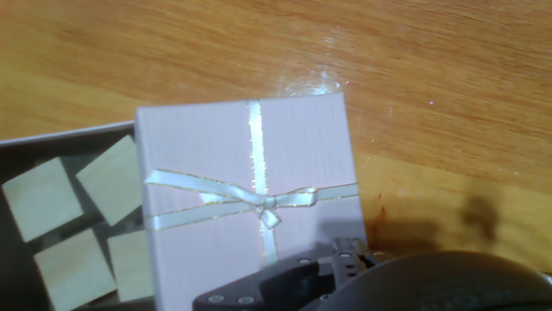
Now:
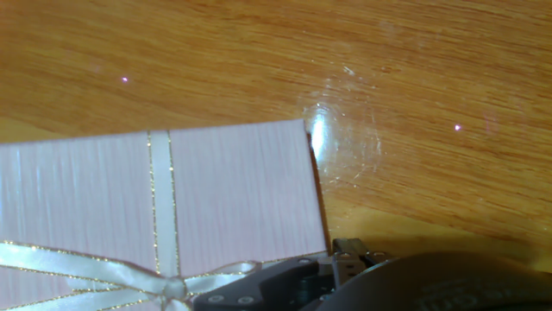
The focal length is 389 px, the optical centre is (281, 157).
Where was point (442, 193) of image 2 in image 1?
[433, 145]
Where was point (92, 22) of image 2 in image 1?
[170, 12]
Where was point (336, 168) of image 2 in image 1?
[360, 128]
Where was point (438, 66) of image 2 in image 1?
[433, 55]
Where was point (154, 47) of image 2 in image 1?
[221, 34]
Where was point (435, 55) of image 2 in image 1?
[432, 48]
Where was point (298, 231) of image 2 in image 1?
[340, 169]
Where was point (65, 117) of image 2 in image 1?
[151, 87]
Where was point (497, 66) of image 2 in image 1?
[474, 56]
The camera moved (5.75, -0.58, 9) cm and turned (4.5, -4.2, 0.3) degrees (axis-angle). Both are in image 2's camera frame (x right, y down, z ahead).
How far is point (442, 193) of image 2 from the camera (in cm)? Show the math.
Same point in image 1: (433, 145)
Lens distortion: small
Corrected for the turn = (433, 145) rotated by (-4.5, 4.2, -0.3) degrees = (467, 175)
Shift in x = 467 - 442 = 25 px
Pixels from centre = 467 - 281 = 186 px
Depth = (focal length * move right - pixels from centre * move ahead) / shift = (389 * 5.75 - 186 * 9) / 25 = (2236.75 - 1674) / 25 = 562.75 / 25 = 22.5 cm
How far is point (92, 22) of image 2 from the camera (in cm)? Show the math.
Same point in image 1: (170, 12)
Lens distortion: small
Corrected for the turn = (170, 12) rotated by (-4.5, 4.2, -0.3) degrees = (202, 49)
Shift in x = 202 - 92 = 110 px
Pixels from centre = 202 - 281 = -79 px
Depth = (focal length * move right - pixels from centre * move ahead) / shift = (389 * 5.75 - (-79) * 9) / 110 = (2236.75 - (-711)) / 110 = 2947.75 / 110 = 26.8 cm
